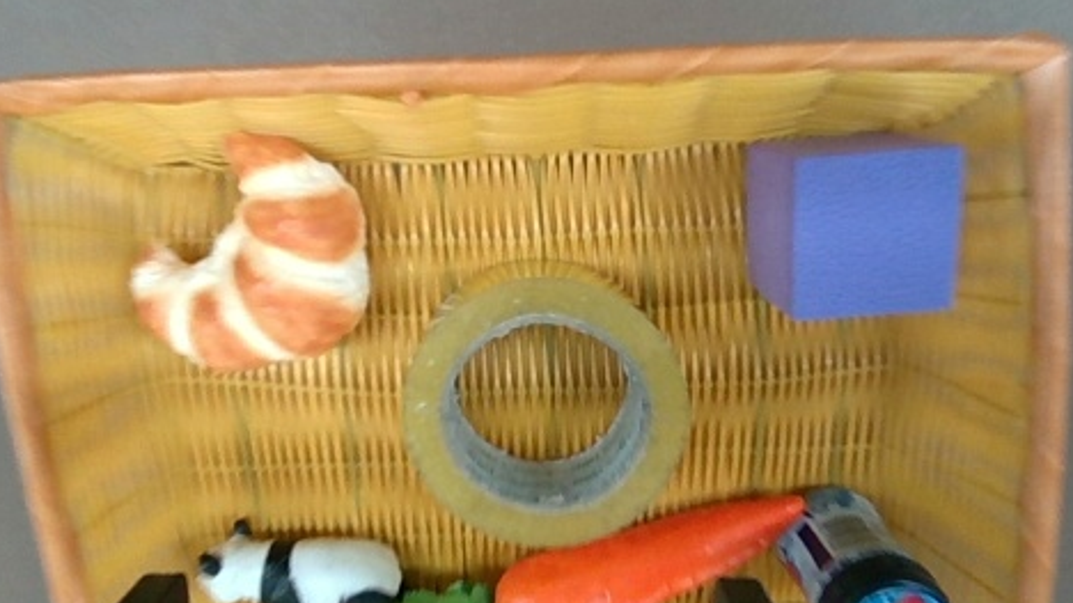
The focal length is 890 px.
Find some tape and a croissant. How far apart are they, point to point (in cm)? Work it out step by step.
Tape: pixel (569, 500), depth ≈ 36.3 cm
Croissant: pixel (278, 294), depth ≈ 33.6 cm
Offset across the image ≈ 14.0 cm
Depth offset = 36.3 − 33.6 = 2.7 cm
Distance = √(offset across the image² + depth offset²) = √(14.0² + 2.7²) = 14.3 cm
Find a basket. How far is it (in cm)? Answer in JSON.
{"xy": [599, 163], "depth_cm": 37.9}
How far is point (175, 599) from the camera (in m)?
0.144
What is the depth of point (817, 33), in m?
0.369
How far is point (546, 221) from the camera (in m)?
0.383
